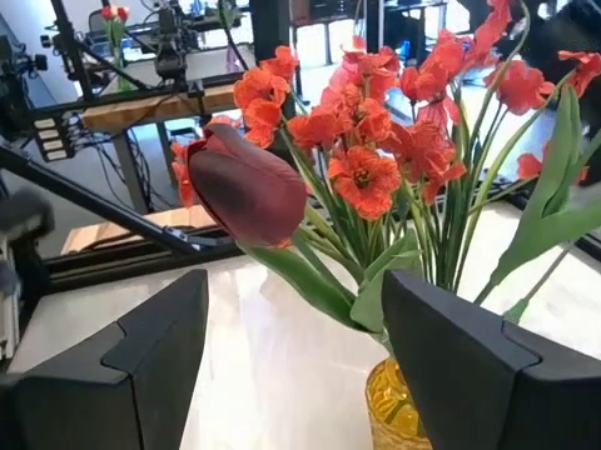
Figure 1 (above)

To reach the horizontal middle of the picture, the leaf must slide left.
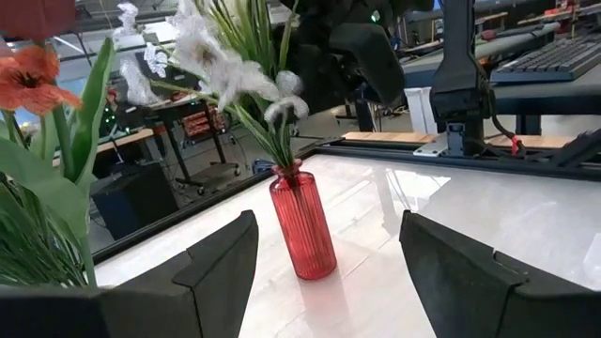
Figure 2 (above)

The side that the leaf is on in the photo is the left.
